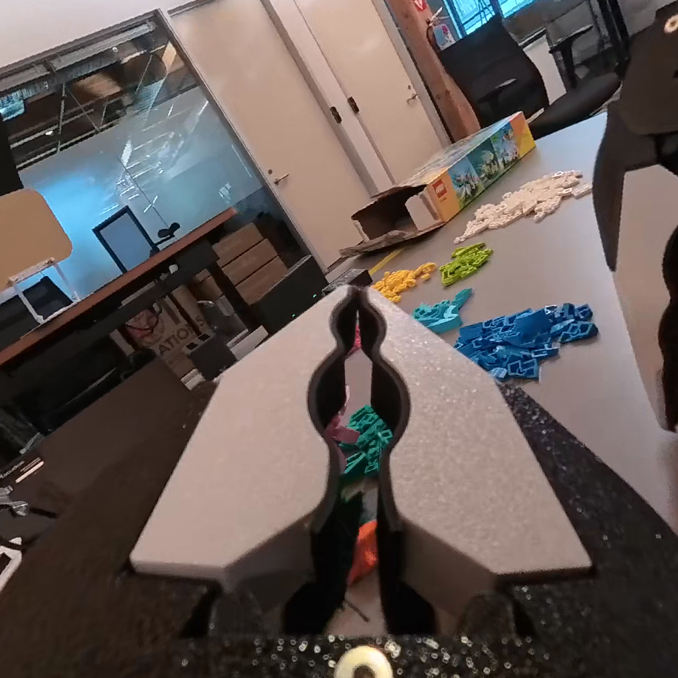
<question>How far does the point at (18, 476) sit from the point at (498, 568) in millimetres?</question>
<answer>661</answer>
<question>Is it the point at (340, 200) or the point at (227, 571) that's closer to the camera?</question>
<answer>point at (227, 571)</answer>
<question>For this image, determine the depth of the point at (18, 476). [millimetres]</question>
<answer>581</answer>
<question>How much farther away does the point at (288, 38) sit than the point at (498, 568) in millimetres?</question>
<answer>4346</answer>
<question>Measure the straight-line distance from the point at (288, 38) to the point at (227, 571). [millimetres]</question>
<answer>5142</answer>
